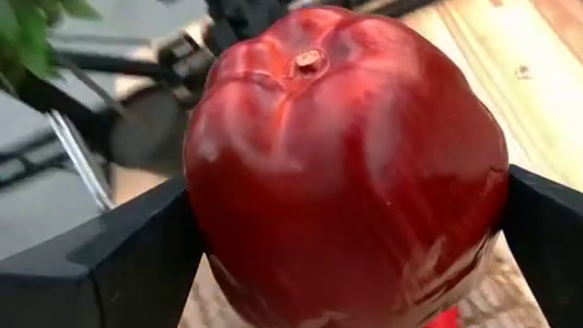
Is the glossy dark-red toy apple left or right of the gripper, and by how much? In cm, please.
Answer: Left: 0.6 cm
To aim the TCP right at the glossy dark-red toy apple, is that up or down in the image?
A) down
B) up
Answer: B
